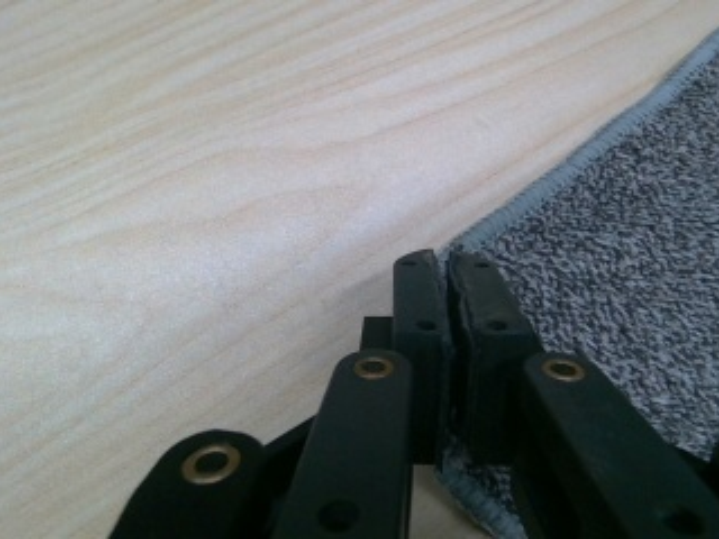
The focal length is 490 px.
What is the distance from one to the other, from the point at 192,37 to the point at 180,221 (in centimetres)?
6.1

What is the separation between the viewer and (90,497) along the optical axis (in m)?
0.101

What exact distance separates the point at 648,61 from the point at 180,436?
164mm

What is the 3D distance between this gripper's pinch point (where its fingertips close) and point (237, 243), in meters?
0.051

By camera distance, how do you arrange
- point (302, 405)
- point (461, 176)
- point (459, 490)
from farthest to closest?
point (461, 176) → point (302, 405) → point (459, 490)

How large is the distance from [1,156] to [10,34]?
0.139 feet

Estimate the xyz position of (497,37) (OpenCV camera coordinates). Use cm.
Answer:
(4.3, -7.1, 14.6)

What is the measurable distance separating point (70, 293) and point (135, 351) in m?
0.022

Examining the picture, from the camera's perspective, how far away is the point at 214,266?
0.119 m

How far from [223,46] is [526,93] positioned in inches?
3.53

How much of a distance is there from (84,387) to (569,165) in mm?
123

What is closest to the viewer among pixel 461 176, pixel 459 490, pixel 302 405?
pixel 459 490

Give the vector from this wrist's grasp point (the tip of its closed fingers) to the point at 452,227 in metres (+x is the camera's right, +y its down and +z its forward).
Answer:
(0.004, -0.018, 0.007)

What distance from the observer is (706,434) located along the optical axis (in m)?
0.084

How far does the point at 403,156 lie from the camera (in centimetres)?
13.0

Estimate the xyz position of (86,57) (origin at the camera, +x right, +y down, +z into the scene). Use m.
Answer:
(-0.077, -0.060, 0.145)

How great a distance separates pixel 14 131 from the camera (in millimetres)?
135

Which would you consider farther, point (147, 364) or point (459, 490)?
point (147, 364)

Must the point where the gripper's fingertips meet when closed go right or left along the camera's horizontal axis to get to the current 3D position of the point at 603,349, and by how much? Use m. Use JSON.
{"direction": "right", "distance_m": 0.029}

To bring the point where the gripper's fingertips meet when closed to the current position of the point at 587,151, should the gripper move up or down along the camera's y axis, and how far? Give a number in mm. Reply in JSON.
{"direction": "up", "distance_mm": 38}

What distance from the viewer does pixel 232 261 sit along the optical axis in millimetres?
120

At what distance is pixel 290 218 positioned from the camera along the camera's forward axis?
0.124 m

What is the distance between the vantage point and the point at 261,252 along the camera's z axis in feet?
0.395

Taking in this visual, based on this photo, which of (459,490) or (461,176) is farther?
(461,176)

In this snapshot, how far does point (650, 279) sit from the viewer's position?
0.319 feet

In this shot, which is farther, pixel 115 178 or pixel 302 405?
pixel 115 178

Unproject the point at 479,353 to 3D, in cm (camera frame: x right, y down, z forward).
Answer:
(1.9, 1.3, 7.4)
